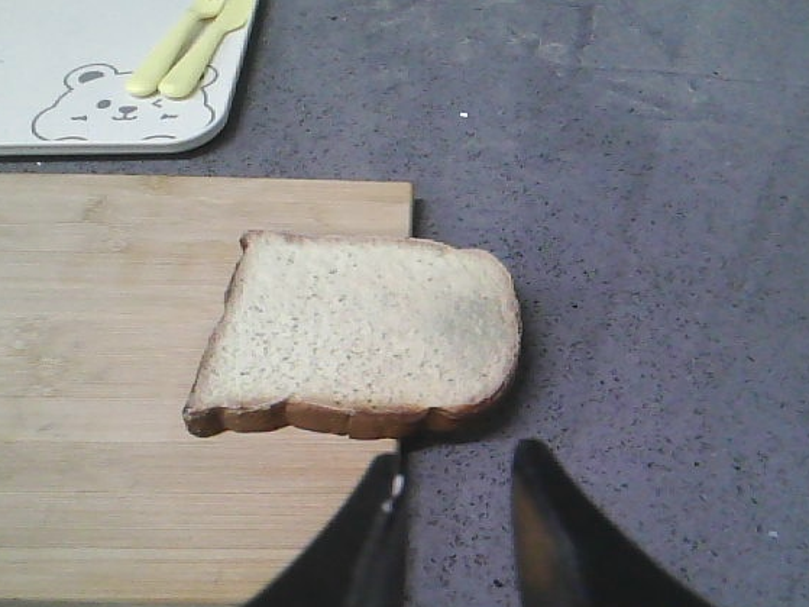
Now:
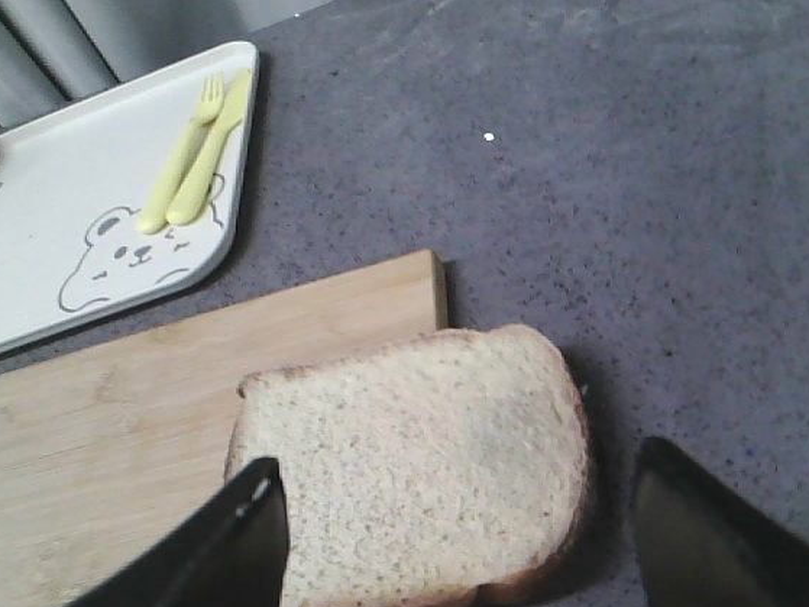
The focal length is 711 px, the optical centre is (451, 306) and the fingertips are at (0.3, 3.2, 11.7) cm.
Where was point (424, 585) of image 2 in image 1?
[389, 401]
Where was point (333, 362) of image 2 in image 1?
[329, 239]
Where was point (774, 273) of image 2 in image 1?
[656, 272]
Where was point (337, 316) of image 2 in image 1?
[325, 211]
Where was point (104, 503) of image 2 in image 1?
[90, 300]
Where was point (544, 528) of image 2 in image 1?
[482, 383]
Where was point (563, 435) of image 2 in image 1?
[504, 329]
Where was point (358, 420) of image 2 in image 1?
[346, 285]
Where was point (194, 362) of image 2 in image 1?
[186, 212]
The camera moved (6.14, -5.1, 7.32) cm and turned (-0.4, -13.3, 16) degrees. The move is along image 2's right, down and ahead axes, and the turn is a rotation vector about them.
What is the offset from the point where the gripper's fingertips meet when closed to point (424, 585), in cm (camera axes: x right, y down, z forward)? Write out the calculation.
Match in image 1: (389, 401)
Lens distortion: small
With the camera's turn undone = (389, 401) rotated by (0.4, 13.3, -16) degrees = (581, 387)
Parallax in y = 387 - 585 = -198 px
Pixels from centre = 387 - 306 = 81 px
Depth = (focal length * move down - pixels from centre * move ahead) / parallax = (711 * (-5.1) - 81 * 7.32) / (-198) = (-3626.1 - 592.92) / (-198) = -4219.02 / (-198) = 21.3 cm
Right of the camera = (x - centre x) * depth / focal length = (424 - 451) * 21.3 / 711 = -0.8 cm
Down from the camera = (y - centre y) * depth / focal length = (585 - 306) * 21.3 / 711 = 8.4 cm
Offset = (right, down, depth) - fingertips = (-0.8, 8.4, 21.3) - (0.3, 3.2, 11.7) = (-1.1, 5.2, 9.6) cm
If I closed now, would that point be between the fingertips? no
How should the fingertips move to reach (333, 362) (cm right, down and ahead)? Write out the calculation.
Match in image 1: (329, 239)
Lens distortion: small
With the camera's turn undone = (329, 239) rotated by (0.4, 13.3, -16) degrees = (479, 248)
Parallax in x = 479 - 333 = 146 px
Pixels from centre = 479 - 451 = 28 px
Depth = (focal length * move right - pixels from centre * move ahead) / parallax = (711 * 6.14 - 28 * 7.32) / 146 = (4365.54 - 204.96) / 146 = 4160.58 / 146 = 28.5 cm
Right of the camera = (x - centre x) * depth / focal length = (333 - 451) * 28.5 / 711 = -4.7 cm
Down from the camera = (y - centre y) * depth / focal length = (362 - 306) * 28.5 / 711 = 2.2 cm
Offset = (right, down, depth) - fingertips = (-4.7, 2.2, 28.5) - (0.3, 3.2, 11.7) = (-5.0, -1.0, 16.8) cm
If I closed now, would that point be between the fingertips? no
